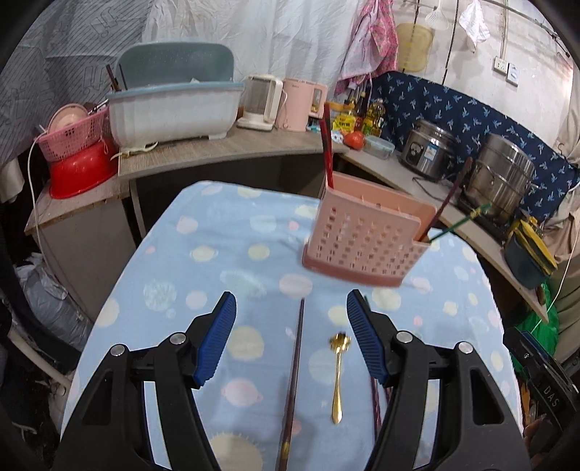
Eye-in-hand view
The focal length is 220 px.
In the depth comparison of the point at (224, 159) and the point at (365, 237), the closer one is the point at (365, 237).
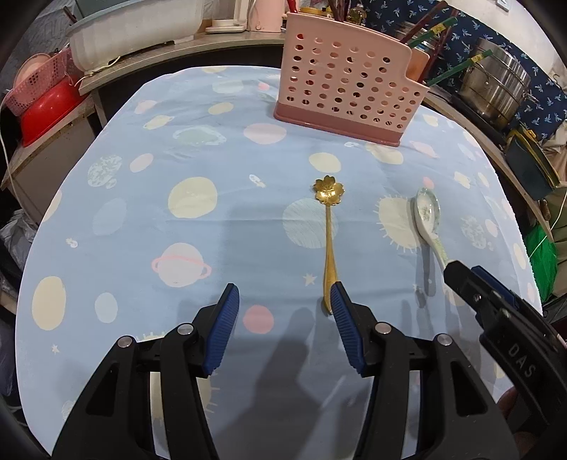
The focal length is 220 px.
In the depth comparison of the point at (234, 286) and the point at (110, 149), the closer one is the point at (234, 286).
